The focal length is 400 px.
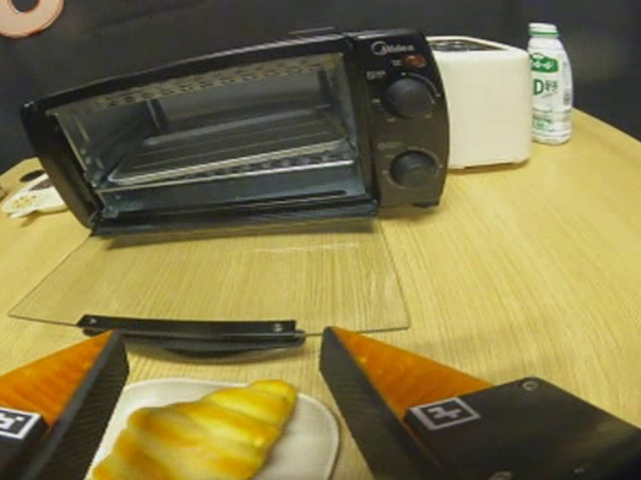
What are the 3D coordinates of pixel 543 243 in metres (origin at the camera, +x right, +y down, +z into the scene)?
(0.197, 0.009, 0.311)

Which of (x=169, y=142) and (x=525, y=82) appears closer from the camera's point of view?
(x=525, y=82)

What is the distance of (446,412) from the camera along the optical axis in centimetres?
8.9

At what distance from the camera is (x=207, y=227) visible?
1.205 ft

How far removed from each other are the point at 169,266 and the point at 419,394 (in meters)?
0.29

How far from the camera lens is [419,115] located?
274 millimetres

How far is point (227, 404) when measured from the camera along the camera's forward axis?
0.579 feet

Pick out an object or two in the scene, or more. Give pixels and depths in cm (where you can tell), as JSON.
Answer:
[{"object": "bread", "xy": [188, 450]}, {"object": "glass door", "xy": [215, 279]}, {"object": "desk", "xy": [576, 257]}, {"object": "white appliance", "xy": [488, 101], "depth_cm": 36.9}, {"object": "toaster oven", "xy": [238, 129], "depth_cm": 44.0}, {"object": "bottle", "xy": [549, 83], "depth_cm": 41.0}]

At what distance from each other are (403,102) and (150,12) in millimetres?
718

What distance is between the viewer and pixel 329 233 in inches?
14.26

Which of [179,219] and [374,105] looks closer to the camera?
[374,105]

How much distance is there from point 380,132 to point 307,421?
227 millimetres

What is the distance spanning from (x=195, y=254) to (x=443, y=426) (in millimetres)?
315

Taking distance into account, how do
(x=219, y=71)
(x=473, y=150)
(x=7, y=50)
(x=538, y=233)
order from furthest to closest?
(x=7, y=50) → (x=473, y=150) → (x=538, y=233) → (x=219, y=71)

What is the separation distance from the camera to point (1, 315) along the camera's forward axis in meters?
0.30

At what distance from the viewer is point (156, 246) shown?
0.38 meters

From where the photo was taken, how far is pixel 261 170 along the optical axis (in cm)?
33.7

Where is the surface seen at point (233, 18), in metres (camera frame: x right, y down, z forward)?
(-0.154, -0.521, 0.694)
